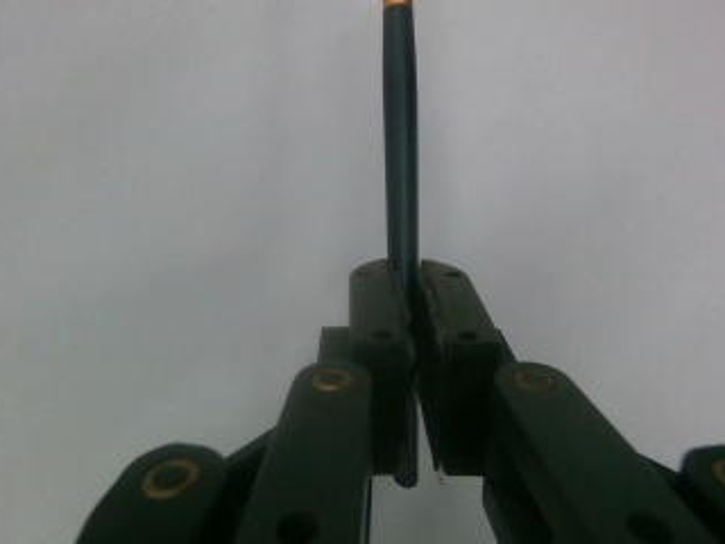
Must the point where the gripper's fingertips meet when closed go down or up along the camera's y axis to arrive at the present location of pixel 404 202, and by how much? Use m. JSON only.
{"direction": "up", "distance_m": 0.022}

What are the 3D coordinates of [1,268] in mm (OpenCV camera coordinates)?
(-98, -1, 131)

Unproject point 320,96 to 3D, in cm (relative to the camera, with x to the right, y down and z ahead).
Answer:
(-1.3, -5.5, 15.3)

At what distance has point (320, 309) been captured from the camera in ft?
0.470

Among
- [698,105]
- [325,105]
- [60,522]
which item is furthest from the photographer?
[698,105]

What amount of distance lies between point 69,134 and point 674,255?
0.193 meters

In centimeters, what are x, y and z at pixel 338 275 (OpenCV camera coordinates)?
(-0.7, 0.1, 14.6)

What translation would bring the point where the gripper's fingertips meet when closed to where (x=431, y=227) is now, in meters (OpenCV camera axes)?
(0.013, -0.021, 0.039)

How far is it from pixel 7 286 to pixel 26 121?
0.048 m

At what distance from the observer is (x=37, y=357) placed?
5.10 inches

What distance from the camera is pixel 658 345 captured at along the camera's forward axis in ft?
0.520

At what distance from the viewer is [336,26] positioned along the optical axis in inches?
6.22

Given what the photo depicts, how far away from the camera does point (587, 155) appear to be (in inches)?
6.50

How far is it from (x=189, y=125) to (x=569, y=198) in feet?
0.401

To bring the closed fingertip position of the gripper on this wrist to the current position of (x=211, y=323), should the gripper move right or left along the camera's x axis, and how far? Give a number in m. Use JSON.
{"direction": "left", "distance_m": 0.051}

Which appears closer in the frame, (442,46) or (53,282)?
(53,282)

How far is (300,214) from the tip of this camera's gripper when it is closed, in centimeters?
5.0

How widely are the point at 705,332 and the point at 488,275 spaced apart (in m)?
0.077

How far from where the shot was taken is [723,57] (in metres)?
0.180

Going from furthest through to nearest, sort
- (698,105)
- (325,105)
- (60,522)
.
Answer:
(698,105), (325,105), (60,522)

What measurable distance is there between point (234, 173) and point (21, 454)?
94mm

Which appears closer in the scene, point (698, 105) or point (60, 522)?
point (60, 522)

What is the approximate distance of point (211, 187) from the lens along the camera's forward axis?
5.66 inches

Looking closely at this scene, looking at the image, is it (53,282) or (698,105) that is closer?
(53,282)

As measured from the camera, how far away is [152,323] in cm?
13.6

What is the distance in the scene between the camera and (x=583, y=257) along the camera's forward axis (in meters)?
0.159
